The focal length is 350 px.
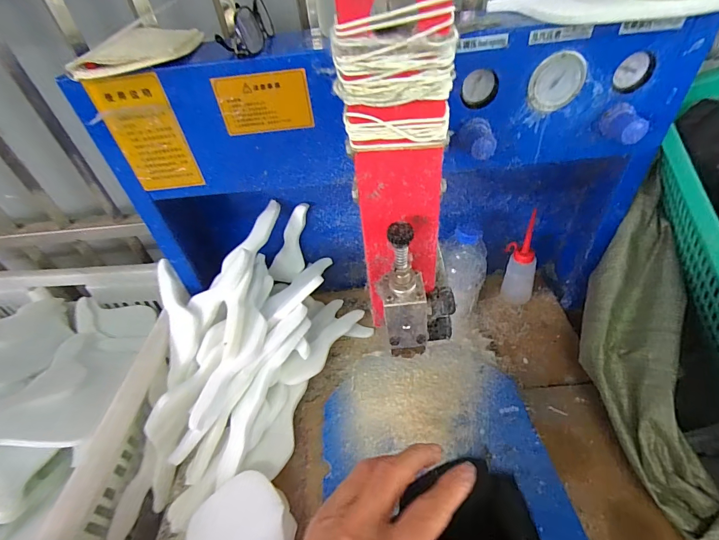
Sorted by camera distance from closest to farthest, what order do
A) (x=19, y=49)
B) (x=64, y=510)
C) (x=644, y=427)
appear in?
(x=64, y=510), (x=644, y=427), (x=19, y=49)

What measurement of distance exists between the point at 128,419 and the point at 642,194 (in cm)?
77.1

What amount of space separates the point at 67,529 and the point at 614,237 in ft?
2.49

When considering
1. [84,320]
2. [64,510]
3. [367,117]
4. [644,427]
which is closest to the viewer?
[367,117]

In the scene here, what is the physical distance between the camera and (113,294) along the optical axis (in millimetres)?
699

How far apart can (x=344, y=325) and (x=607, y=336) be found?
14.88 inches

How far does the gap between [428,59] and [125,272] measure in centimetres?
73.2

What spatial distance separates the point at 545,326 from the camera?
61.6 cm

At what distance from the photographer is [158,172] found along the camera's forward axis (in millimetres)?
441

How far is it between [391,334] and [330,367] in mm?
324

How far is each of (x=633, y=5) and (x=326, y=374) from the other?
592 mm

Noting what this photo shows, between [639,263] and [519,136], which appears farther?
[639,263]

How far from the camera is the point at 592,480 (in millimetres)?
448

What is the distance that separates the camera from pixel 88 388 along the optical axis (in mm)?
521

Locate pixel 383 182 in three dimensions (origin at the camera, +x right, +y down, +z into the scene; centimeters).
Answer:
(1.6, -6.0, 24.4)

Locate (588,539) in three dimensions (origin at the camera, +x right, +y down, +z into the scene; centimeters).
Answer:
(26.0, 30.5, 40.2)

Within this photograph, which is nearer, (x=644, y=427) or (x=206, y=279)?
(x=644, y=427)

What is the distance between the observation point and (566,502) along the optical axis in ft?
1.40

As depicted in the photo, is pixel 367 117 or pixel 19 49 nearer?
pixel 367 117

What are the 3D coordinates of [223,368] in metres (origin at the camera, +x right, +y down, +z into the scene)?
(-0.186, 0.135, 0.485)

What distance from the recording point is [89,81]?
36.2 centimetres

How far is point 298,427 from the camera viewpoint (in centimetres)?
53.1

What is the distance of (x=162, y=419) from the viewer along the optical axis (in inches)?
18.93
